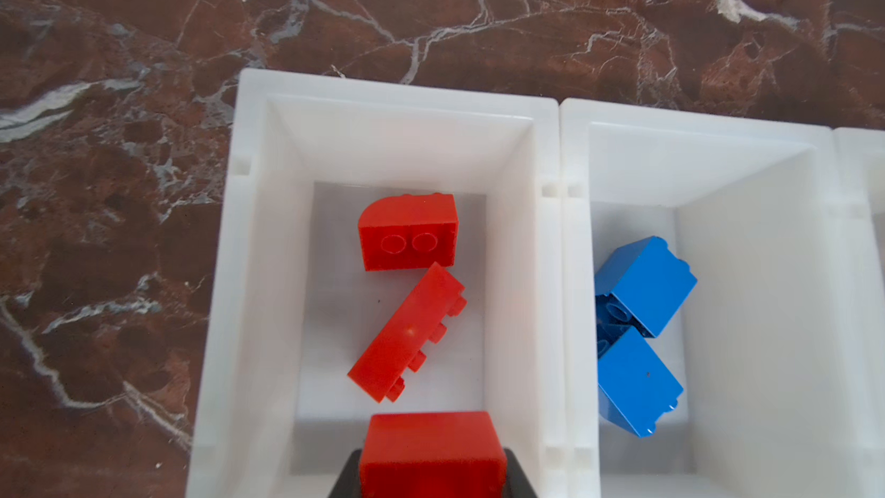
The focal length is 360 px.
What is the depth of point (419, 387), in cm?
19.3
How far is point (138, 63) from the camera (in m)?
0.207
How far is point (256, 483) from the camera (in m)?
0.136
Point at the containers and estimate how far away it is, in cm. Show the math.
Location: (396, 98)
Endpoints: (210, 314), (564, 350)
Size in pixels = √((564 - 210)² + (350 - 314)²) = 356 px
Physical size ≈ 12.0 cm
Depth = focal length × physical size / size in pixels = 360 × 12.0 / 356 = 12.1 cm
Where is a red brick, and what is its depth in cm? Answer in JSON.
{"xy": [429, 441], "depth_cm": 7.7}
